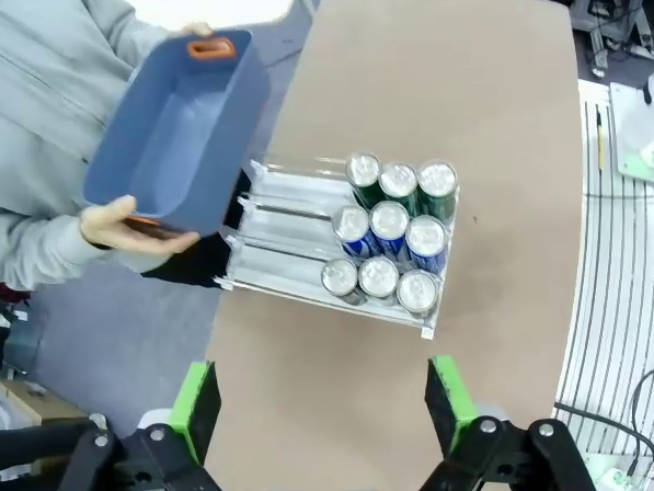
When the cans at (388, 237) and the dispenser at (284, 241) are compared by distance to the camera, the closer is the cans.
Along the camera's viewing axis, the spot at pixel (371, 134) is 0.708 metres out.
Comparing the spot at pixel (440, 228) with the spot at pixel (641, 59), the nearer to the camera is the spot at pixel (440, 228).
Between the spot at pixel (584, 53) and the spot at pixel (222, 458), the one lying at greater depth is the spot at pixel (584, 53).
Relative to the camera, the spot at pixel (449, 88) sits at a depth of 0.691 metres.
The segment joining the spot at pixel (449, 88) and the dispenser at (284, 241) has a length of 0.428 metres.
